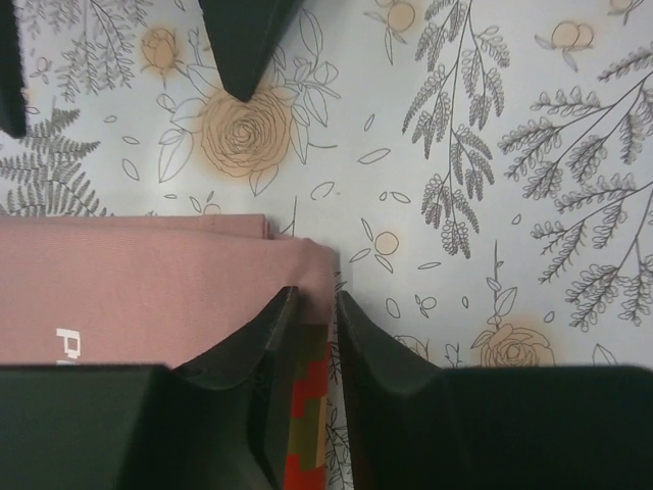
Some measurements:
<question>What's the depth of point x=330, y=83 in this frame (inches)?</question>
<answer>6.4 inches.</answer>
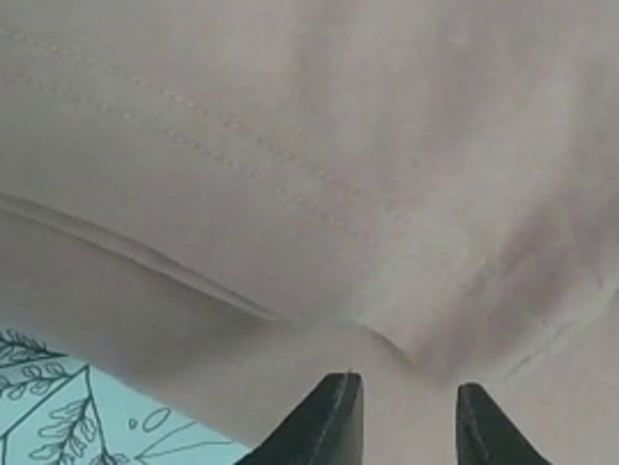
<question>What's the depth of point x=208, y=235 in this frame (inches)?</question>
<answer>6.8 inches.</answer>
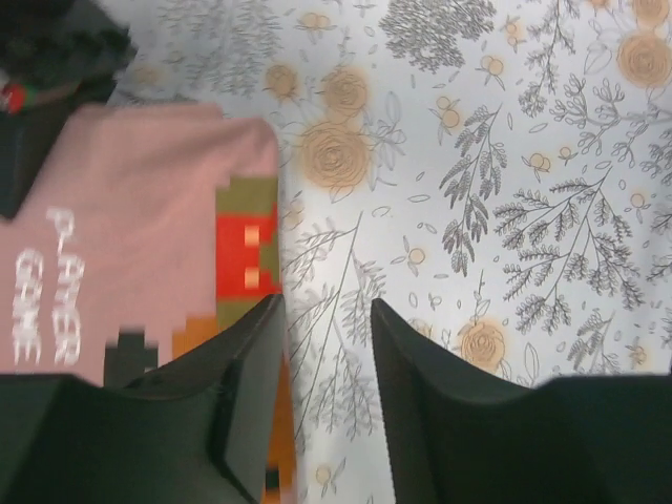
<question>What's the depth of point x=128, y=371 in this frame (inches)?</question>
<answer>8.0 inches.</answer>
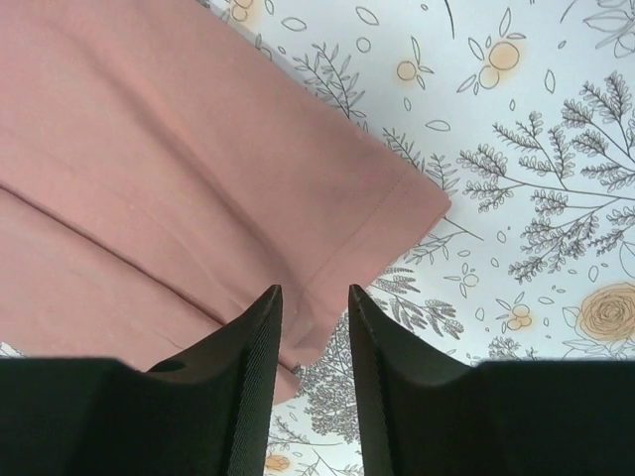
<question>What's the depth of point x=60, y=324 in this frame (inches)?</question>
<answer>9.9 inches.</answer>
